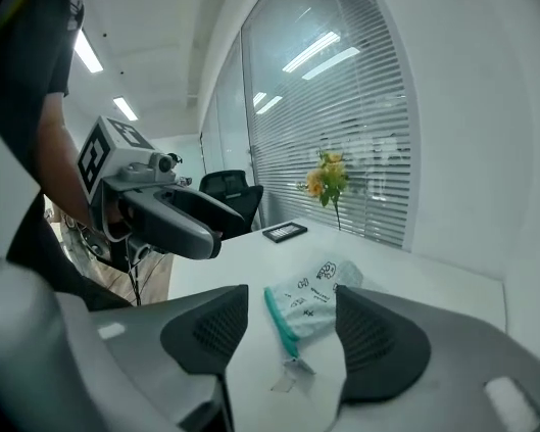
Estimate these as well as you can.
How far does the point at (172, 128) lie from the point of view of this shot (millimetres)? 4478 millimetres, roughly.
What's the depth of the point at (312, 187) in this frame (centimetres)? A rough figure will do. About 47 centimetres.
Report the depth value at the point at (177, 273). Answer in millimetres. Somewhere near 449 millimetres.
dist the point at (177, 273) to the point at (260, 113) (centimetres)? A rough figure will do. About 107 centimetres.
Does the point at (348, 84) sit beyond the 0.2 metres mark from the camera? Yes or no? yes
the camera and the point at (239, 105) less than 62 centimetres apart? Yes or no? no
